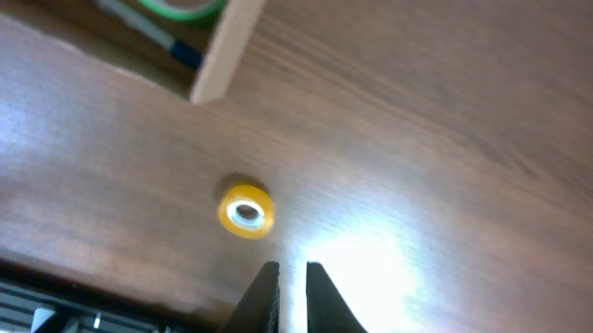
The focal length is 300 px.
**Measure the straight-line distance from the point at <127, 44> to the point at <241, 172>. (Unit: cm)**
16.1 centimeters.

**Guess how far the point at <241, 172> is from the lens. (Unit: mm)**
317 millimeters.

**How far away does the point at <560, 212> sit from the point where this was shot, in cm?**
34.3 centimeters.

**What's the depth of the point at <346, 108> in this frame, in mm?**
302 millimeters.

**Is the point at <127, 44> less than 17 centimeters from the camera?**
No.

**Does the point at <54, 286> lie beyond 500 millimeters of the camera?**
No.

